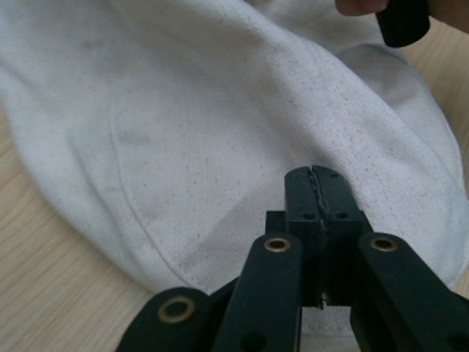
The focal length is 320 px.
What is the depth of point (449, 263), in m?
0.11
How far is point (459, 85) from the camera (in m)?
0.22
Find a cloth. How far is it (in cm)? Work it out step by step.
Position in the image: (176, 99)
Opposite edges: (16, 145), (456, 145)
Span in pixels = 456 - 16 = 440 px
Real span ≈ 21.4 cm
Depth = focal length · real span / span in pixels = 320 · 21.4 / 440 = 15.6 cm
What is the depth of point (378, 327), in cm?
6.6
